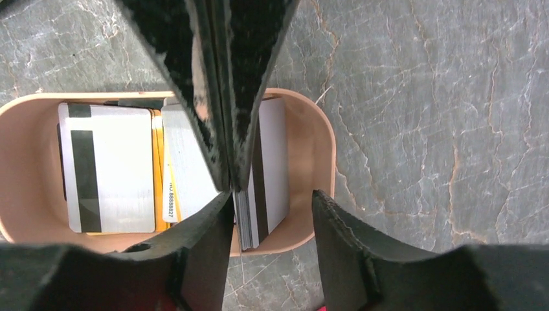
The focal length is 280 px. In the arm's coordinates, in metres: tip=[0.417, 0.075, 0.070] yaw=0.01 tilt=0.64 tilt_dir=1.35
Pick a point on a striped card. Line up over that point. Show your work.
Striped card: pixel (272, 156)
Where the gripper would land: (257, 158)
Offset right in the image ≈ 0.008 m
Offset up in the image ≈ 0.007 m
Image right, in the arm's axes = (cos(yaw), sin(yaw)) = (cos(0.01), sin(0.01)) = (1.000, 0.010)
Image up, in the arm's axes = (-sin(yaw), cos(yaw)) = (-0.010, 1.000)
Move = offset right × image right + offset up × image up = 0.008 × (1.000, 0.010) + 0.007 × (-0.010, 1.000) = (0.008, 0.007) m
New position = tip + move = (0.417, 0.075) + (0.008, 0.007) = (0.425, 0.082) m
Distance to move = √(0.008² + 0.007²) = 0.011 m
Lined up before the move (within 0.02 m)? 0.011 < 0.02, so yes
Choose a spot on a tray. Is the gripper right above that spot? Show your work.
Tray: pixel (314, 149)
Where the gripper would land: (257, 158)
Offset right in the image ≈ 0.040 m
Offset up in the image ≈ 0.008 m
Image right, in the arm's axes = (cos(yaw), sin(yaw)) = (cos(0.01), sin(0.01)) = (1.000, 0.010)
Image up, in the arm's axes = (-sin(yaw), cos(yaw)) = (-0.010, 1.000)
Move = offset right × image right + offset up × image up = 0.040 × (1.000, 0.010) + 0.008 × (-0.010, 1.000) = (0.040, 0.008) m
New position = tip + move = (0.417, 0.075) + (0.040, 0.008) = (0.457, 0.083) m
Distance to move = √(0.040² + 0.008²) = 0.041 m
Lined up (within 0.02 m)? 0.041 ≥ 0.02, so no
